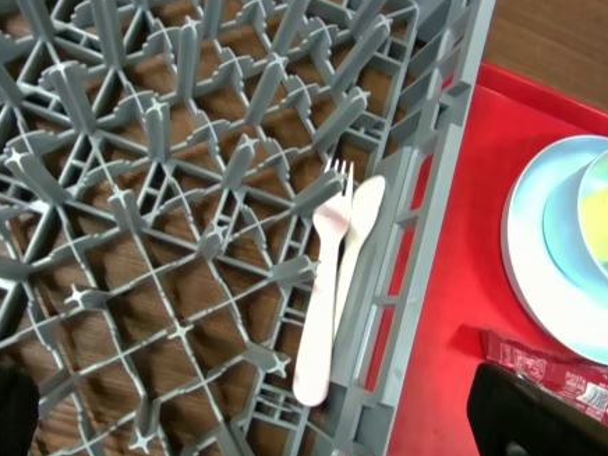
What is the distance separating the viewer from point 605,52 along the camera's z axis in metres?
0.46

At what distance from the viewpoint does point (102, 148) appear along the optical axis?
29.5cm

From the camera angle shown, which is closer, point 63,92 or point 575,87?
point 63,92

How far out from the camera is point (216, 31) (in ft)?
1.07

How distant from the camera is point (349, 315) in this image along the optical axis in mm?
290

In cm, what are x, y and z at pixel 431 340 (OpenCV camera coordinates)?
(9.4, 8.5, 35.1)

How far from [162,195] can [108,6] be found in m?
0.12

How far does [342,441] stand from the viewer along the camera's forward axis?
24.9 cm

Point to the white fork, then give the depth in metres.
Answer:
(325, 296), 0.293 metres

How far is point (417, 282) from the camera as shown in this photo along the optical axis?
24.6 cm

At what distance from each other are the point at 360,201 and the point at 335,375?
0.378ft

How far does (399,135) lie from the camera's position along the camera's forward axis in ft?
1.14

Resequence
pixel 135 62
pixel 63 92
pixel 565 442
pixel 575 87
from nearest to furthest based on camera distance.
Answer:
pixel 565 442, pixel 63 92, pixel 135 62, pixel 575 87

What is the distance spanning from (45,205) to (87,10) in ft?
0.47

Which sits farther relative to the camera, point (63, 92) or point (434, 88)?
point (434, 88)

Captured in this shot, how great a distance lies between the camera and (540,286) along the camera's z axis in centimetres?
38.3

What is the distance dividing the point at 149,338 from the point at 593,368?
1.113 ft

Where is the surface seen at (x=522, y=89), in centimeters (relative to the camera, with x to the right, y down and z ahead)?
(18.6, -11.9, 41.0)
